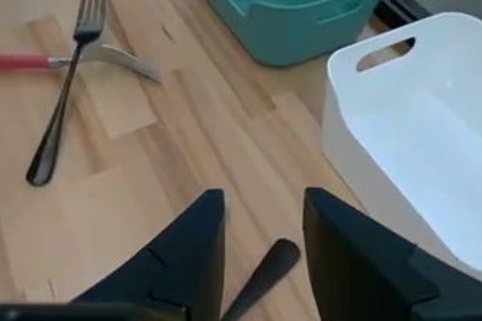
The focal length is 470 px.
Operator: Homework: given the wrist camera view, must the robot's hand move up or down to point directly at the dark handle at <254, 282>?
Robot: down
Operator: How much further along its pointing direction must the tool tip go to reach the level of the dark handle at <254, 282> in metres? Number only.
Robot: 0.153
